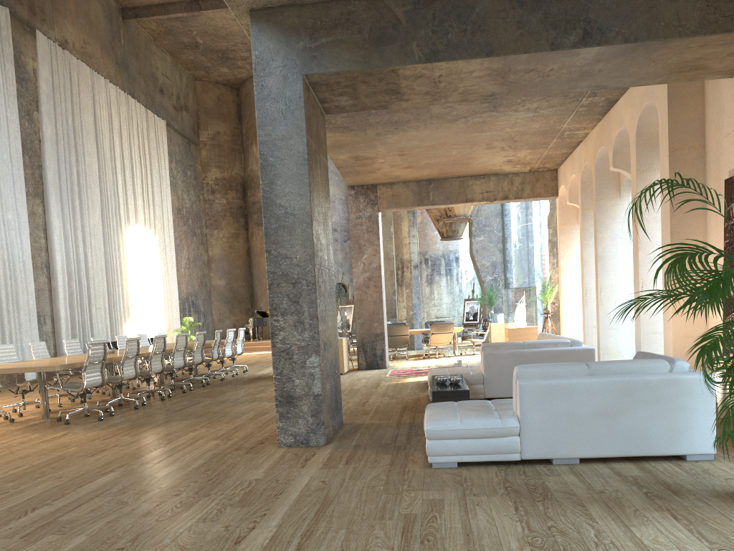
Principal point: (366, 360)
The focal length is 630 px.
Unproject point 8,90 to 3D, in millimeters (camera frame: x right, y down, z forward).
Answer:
(-8225, -6213, 14470)

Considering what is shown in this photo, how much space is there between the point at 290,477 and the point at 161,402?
5.69 m

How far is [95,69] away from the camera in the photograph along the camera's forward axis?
1874cm

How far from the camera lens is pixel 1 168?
14167 millimetres

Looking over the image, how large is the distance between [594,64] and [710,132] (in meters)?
1.96

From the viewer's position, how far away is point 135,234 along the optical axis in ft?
67.0

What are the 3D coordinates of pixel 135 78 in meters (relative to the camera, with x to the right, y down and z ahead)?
(-7.84, -9.53, 21.29)

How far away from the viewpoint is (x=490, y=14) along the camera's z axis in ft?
17.3

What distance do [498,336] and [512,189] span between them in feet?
17.9

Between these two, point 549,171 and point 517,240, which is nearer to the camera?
point 549,171

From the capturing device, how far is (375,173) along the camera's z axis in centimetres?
1206

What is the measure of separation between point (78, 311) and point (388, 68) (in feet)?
45.8

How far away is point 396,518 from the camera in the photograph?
3574mm

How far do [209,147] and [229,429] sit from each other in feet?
76.7

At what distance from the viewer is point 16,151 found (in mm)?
14714

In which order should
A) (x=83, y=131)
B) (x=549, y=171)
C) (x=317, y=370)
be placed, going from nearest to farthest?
(x=317, y=370) < (x=549, y=171) < (x=83, y=131)

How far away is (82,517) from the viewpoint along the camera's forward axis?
392 centimetres

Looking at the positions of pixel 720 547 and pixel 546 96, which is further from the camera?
pixel 546 96

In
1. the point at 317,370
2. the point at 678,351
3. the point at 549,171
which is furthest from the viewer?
the point at 549,171

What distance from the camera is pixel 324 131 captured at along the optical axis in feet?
21.2

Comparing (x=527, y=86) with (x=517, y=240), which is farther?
(x=517, y=240)

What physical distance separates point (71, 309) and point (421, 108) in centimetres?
1202

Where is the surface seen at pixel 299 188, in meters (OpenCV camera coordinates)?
(-0.60, -1.52, 5.55)
